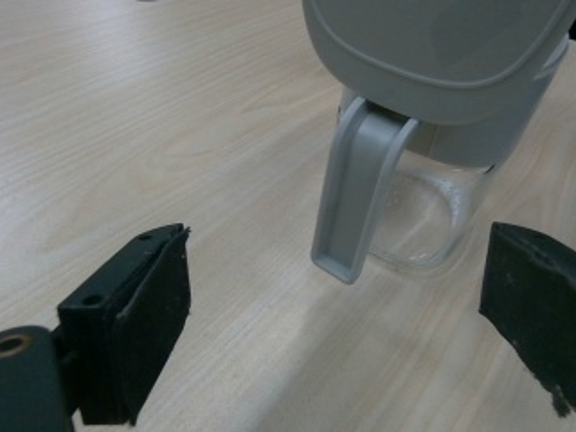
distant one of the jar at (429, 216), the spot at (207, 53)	the spot at (207, 53)
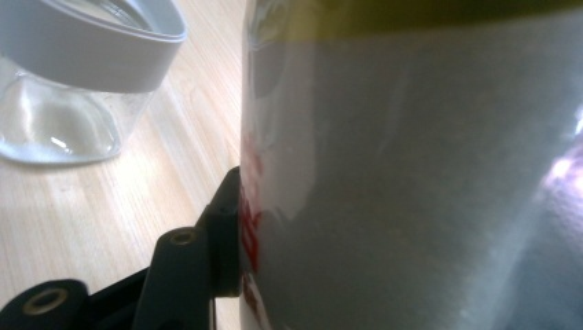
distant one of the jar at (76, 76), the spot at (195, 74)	the spot at (195, 74)
